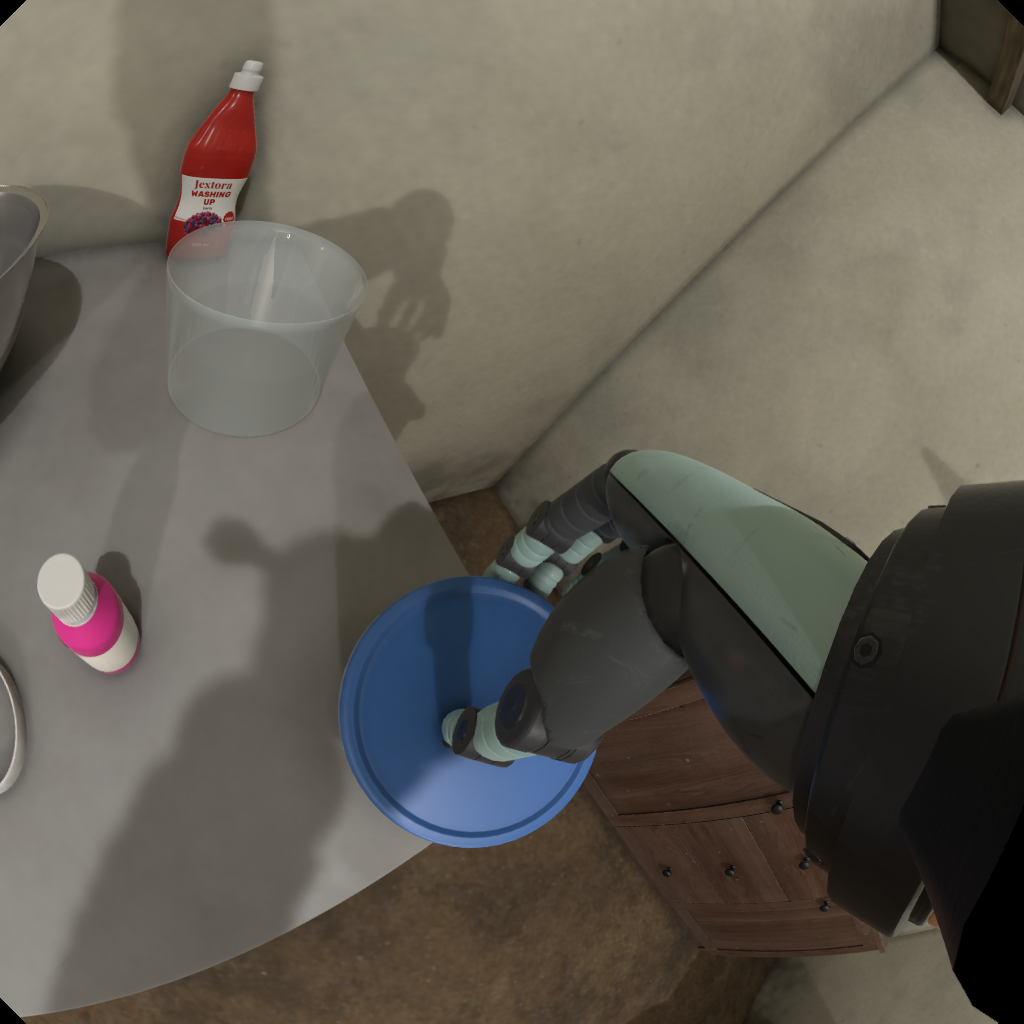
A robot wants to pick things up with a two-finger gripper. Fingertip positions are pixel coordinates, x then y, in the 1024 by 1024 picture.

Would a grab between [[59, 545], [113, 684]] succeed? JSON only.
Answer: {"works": true}

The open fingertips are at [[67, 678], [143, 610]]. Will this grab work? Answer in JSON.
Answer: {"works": false, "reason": "slips"}

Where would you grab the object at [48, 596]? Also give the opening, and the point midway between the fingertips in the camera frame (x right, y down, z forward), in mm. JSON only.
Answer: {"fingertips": [[56, 549], [123, 678]], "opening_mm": 71, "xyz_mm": [-185, 43, 114]}

